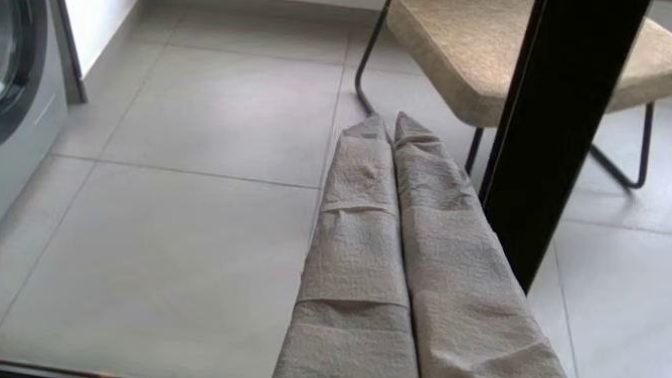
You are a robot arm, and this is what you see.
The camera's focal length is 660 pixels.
- When you look at this photo, can you tell me which of the two, point x=480, y=69 or point x=302, y=126, is positioned farther away from the camera that took it?
- point x=302, y=126
- I'm trying to tell which is farther from the camera, point x=30, y=186 or point x=45, y=314.
- point x=30, y=186
- What's the z-distance of point x=518, y=208 from the camera?
- roughly 2.3 feet
- Could you estimate how far point x=323, y=128 is from the camera?
- roughly 6.2 feet
- Estimate the real-world distance between point x=154, y=42 and point x=323, y=128.
- roughly 2.2 feet
